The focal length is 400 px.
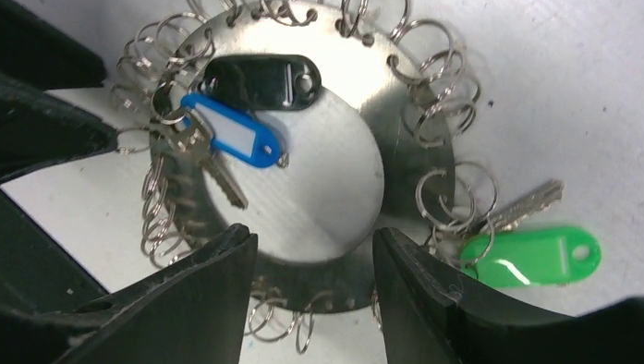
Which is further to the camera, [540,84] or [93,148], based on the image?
[93,148]

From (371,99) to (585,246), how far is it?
3.73 inches

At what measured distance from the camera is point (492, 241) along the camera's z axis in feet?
0.498

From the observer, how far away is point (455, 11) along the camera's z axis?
0.442 feet

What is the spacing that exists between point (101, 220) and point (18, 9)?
0.369ft

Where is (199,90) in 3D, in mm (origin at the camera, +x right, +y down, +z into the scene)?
(-52, -39, 171)

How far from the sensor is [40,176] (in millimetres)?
227

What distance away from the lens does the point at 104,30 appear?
0.180 metres

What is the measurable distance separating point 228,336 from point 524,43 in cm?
12.9

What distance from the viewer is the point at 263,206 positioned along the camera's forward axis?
0.607 ft

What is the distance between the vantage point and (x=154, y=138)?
7.49 inches

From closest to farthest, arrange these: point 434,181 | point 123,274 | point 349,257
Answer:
1. point 434,181
2. point 349,257
3. point 123,274

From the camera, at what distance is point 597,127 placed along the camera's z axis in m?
0.133

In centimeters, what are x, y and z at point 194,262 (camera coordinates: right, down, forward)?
(-3.2, 2.0, 10.0)

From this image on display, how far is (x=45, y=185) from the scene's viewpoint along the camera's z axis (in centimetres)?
22.8

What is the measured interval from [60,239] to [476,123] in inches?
9.46

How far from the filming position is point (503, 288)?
0.162m

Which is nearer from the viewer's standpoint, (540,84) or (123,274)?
(540,84)

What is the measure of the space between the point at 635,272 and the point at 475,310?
0.118m

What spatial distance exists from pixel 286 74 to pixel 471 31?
0.224 ft

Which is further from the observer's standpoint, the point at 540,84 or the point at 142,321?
the point at 540,84

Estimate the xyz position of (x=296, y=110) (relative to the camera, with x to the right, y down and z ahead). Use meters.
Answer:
(-0.010, -0.029, 0.161)

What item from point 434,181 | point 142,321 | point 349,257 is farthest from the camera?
point 349,257
